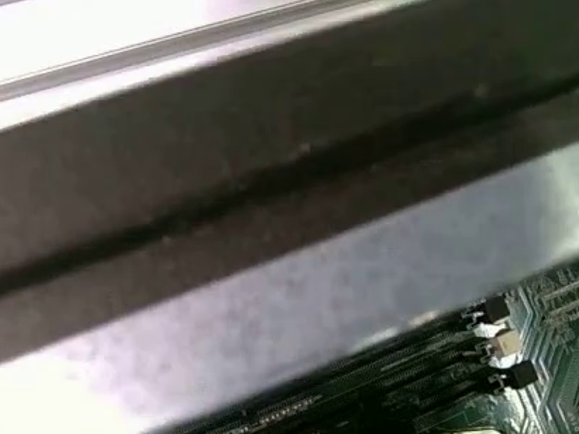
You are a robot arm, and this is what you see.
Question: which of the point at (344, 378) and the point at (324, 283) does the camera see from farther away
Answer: point at (344, 378)

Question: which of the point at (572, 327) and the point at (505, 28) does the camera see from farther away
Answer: point at (572, 327)

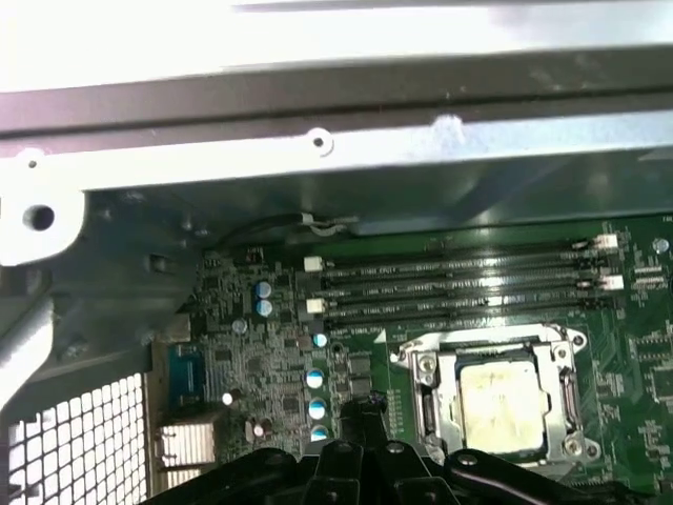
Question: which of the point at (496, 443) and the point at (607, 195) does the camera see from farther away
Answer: point at (496, 443)

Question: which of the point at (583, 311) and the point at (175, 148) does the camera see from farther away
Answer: point at (583, 311)

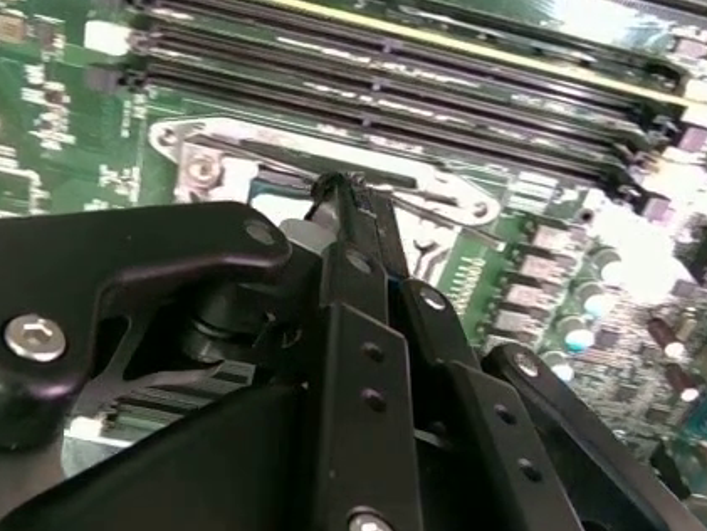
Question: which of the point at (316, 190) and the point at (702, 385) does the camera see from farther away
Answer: point at (702, 385)

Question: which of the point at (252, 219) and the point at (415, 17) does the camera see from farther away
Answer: point at (415, 17)

